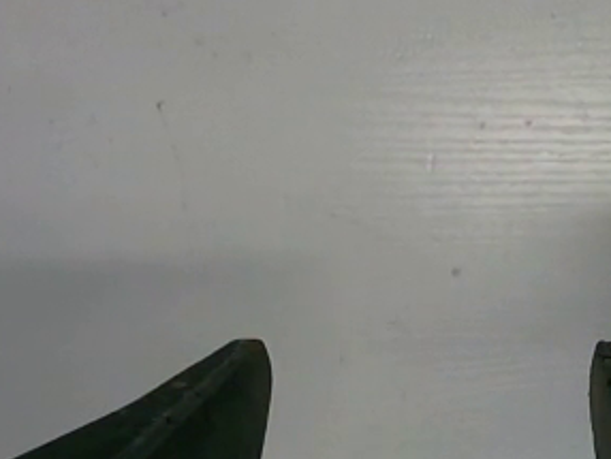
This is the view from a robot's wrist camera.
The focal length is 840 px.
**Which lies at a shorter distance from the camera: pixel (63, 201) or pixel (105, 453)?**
pixel (105, 453)

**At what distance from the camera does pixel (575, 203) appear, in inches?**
12.4

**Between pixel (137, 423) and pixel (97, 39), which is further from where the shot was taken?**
pixel (97, 39)

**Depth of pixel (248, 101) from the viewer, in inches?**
12.3

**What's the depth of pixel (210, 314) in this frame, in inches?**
12.5

